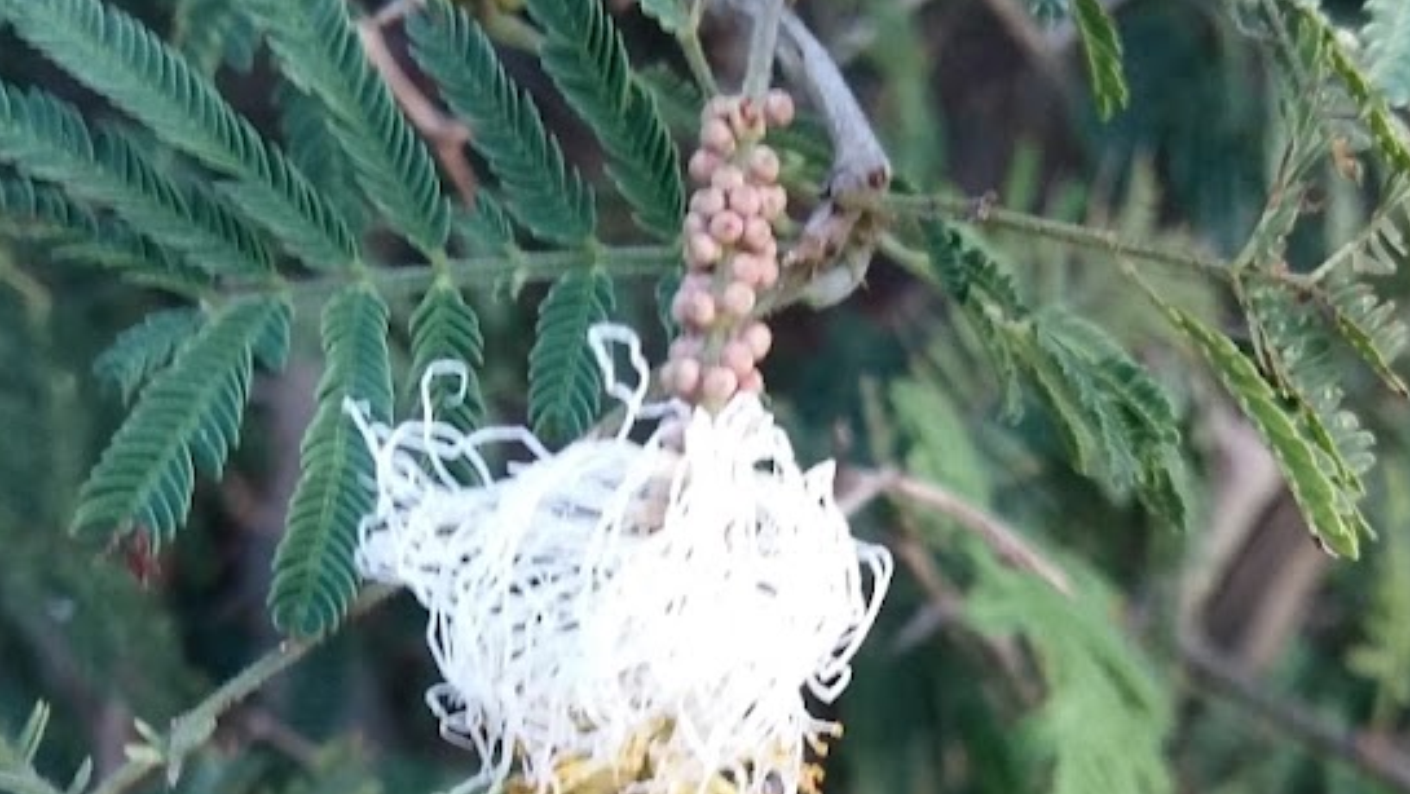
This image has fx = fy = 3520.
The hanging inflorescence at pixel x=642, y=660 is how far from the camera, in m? 0.196 meters
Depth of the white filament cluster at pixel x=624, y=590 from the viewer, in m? 0.194 meters
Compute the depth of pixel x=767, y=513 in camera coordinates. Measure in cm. 19.8 centimeters
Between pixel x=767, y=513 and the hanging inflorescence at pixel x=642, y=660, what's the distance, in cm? 1.1 centimeters
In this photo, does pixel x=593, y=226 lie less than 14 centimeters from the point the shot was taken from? no
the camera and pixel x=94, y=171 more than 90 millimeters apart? yes
